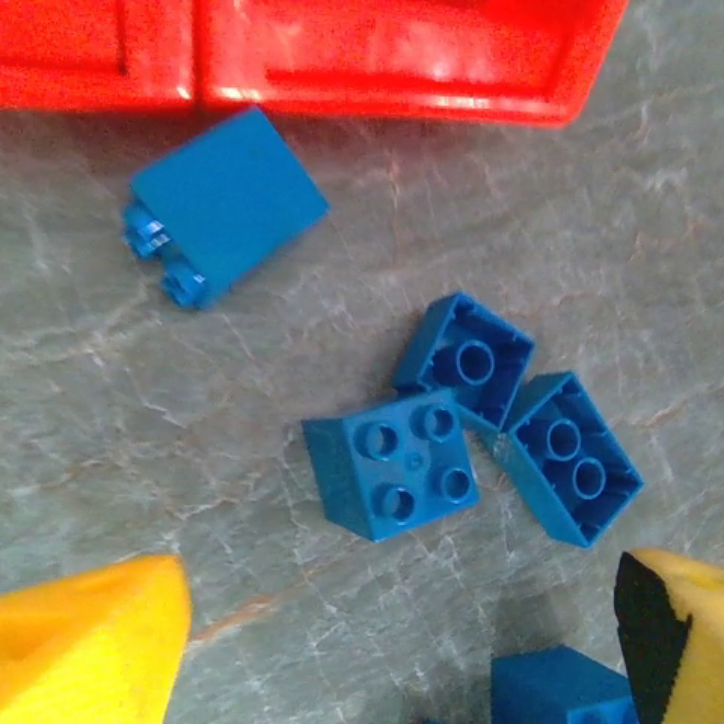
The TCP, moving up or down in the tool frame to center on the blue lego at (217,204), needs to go 4.4 centimetres up.
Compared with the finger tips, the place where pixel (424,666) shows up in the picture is lower.
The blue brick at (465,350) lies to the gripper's right.
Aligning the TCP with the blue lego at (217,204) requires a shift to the left.
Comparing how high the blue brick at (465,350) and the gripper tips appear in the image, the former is higher.
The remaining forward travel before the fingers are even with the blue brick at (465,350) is 9.7 centimetres.
